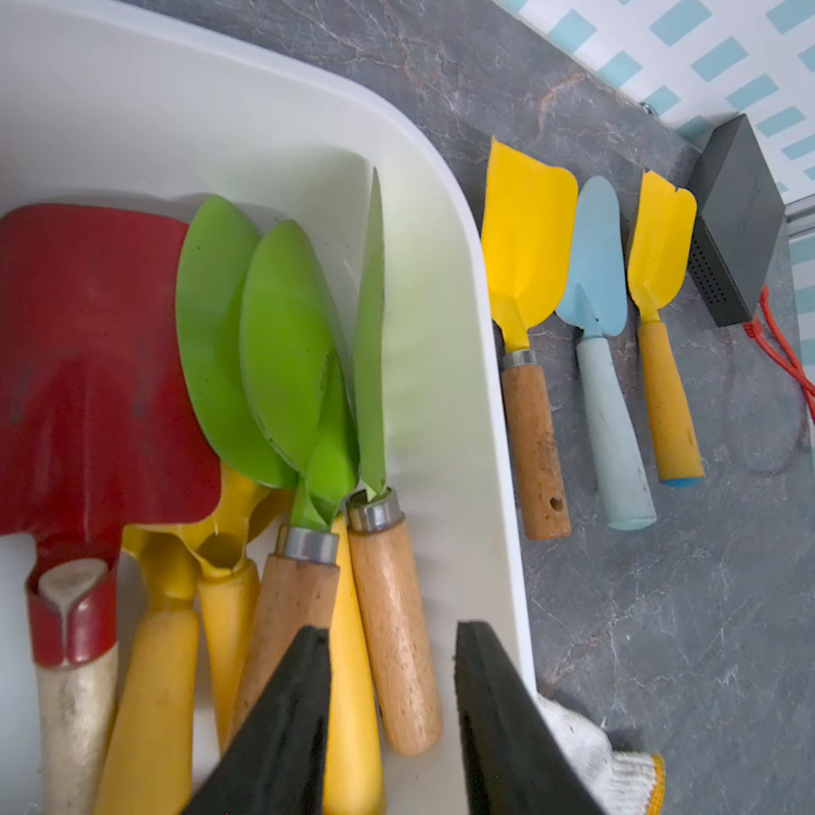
The sideways direction that takes the gripper toward the wooden handle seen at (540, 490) is right.
Toward the wooden handle seen at (540, 490), the red shovel seen at (70, 448) needs a camera-frame move of 154 mm to the right, 29 mm down and 97 mm forward.
Relative to the red shovel seen at (70, 448), the yellow shovel seen at (532, 193) is, in the camera's directions, 159 mm to the right, 113 mm up and 127 mm forward.
